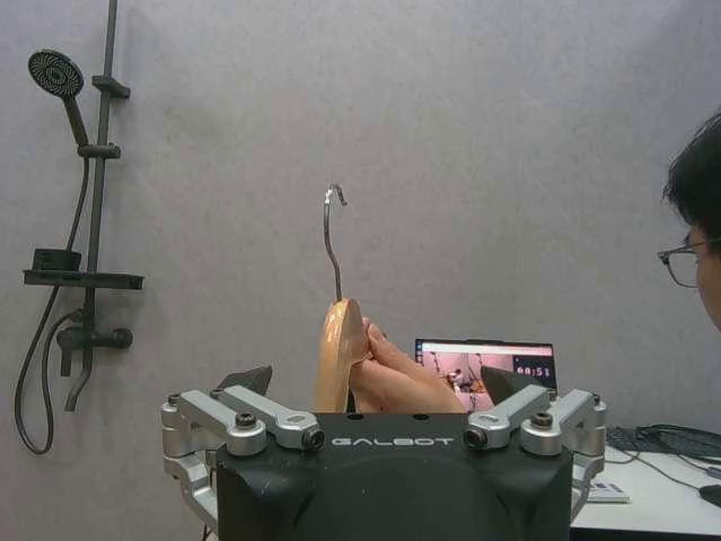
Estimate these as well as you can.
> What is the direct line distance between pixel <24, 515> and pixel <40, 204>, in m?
0.88 metres.
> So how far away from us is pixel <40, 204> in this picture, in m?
1.27 metres.
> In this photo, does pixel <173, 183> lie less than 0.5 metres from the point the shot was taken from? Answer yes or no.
No.
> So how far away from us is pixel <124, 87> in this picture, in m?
1.25 metres.
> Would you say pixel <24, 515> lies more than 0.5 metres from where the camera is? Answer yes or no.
Yes.
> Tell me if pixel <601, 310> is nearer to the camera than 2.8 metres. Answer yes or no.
Yes.
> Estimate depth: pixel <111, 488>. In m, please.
1.22 metres.
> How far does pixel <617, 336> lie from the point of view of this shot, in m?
1.22 metres.
